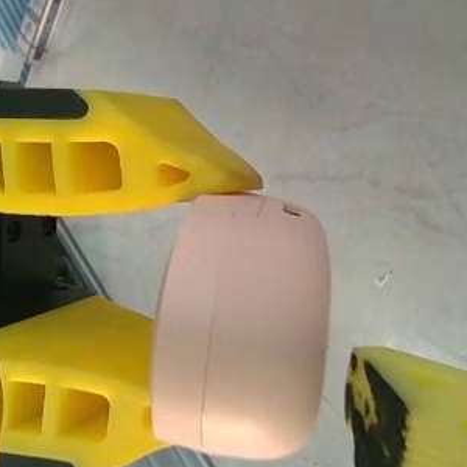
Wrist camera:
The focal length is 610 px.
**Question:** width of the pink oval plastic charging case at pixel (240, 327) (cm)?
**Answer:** 2.7 centimeters

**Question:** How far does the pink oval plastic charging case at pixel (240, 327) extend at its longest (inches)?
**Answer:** 1.8 inches

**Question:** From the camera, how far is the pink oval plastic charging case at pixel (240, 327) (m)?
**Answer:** 0.096 meters

